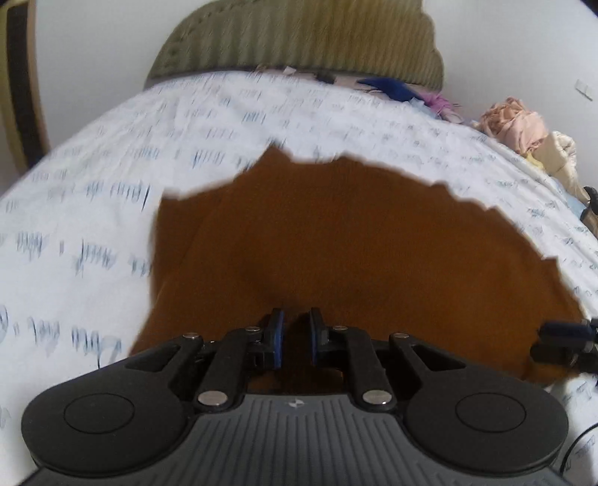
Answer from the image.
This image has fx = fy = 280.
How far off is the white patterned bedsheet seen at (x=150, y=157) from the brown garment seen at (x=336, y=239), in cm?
about 19.9 cm

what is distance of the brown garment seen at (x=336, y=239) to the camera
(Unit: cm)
about 21.1 cm

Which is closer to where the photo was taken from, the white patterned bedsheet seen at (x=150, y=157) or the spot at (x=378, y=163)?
the white patterned bedsheet seen at (x=150, y=157)

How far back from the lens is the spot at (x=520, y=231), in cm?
about 32.0 cm

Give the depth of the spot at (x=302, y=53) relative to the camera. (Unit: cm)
about 101.5 cm

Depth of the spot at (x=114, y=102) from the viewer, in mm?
about 738 mm

